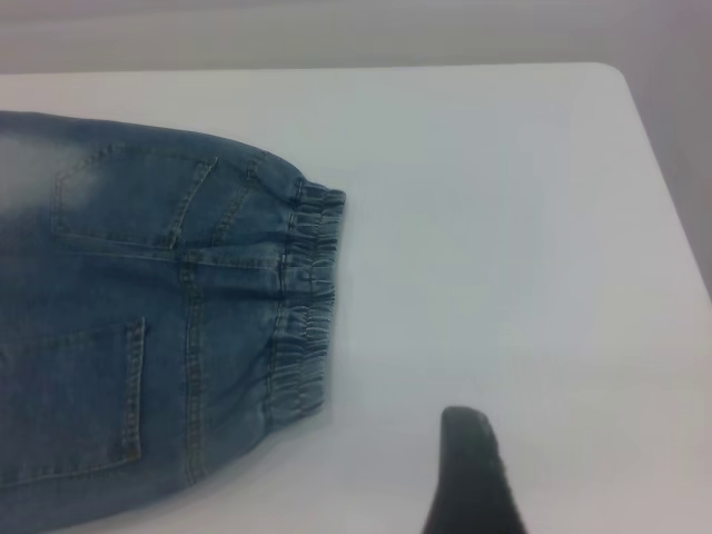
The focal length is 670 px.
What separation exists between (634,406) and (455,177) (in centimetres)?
24.4

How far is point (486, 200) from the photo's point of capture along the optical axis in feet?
1.902

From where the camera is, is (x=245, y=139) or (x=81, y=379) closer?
(x=81, y=379)

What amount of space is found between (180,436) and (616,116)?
0.483 metres

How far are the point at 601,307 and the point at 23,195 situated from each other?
490 millimetres

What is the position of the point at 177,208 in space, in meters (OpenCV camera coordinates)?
(-0.146, -0.055, 0.571)

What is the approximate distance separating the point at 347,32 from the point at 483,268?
0.341m

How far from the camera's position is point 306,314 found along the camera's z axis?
505 mm

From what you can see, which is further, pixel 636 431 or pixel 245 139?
pixel 245 139

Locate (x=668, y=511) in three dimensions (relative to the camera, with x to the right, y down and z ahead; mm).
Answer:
(193, 145, 416)

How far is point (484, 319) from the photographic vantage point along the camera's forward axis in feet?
1.657

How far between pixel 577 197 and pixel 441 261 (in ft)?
0.456

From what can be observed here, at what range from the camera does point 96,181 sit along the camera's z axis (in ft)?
1.977

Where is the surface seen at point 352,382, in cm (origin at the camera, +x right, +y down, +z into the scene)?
(0.1, 7.7, 47.7)

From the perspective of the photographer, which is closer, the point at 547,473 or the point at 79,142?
the point at 547,473

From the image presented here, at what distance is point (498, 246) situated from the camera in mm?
549

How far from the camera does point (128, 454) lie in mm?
445

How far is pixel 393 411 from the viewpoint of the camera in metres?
0.462

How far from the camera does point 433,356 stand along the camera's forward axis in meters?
0.487

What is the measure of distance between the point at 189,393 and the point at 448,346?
0.186 meters

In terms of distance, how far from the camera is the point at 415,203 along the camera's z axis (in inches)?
22.89
